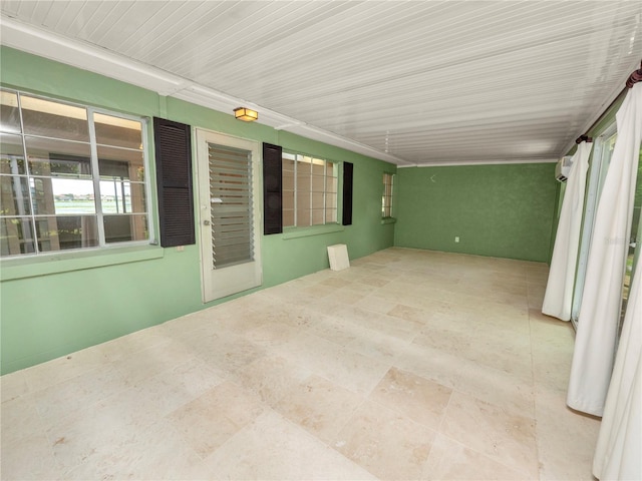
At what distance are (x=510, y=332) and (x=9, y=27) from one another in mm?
4745

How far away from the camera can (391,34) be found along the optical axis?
179cm

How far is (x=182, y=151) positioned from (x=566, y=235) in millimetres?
4309

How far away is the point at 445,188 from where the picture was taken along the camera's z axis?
723cm

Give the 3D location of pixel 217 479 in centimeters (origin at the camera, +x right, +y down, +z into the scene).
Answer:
(-50, 116, 135)

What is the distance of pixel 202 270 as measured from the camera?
3334 millimetres

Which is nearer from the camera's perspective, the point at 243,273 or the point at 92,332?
the point at 92,332

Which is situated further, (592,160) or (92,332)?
(592,160)

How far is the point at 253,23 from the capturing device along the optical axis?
1715 mm

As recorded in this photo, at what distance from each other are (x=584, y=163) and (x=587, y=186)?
343 millimetres

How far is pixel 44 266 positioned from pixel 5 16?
5.46ft

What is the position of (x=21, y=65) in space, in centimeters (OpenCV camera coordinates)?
(-220, -129, 204)

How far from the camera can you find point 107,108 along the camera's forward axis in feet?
8.18

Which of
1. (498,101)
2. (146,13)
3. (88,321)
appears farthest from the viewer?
(498,101)

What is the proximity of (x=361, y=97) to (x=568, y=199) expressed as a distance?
2.52m

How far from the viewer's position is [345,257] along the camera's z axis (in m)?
5.55

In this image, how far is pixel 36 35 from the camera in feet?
5.99

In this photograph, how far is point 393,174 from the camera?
7727 mm

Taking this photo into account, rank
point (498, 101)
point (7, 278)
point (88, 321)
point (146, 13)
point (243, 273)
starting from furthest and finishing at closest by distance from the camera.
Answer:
point (243, 273)
point (498, 101)
point (88, 321)
point (7, 278)
point (146, 13)

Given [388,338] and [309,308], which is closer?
[388,338]

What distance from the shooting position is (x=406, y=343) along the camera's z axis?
268 centimetres

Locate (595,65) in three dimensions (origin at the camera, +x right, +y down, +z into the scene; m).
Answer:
(2.05, -1.31, 2.07)

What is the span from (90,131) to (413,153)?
5525 millimetres
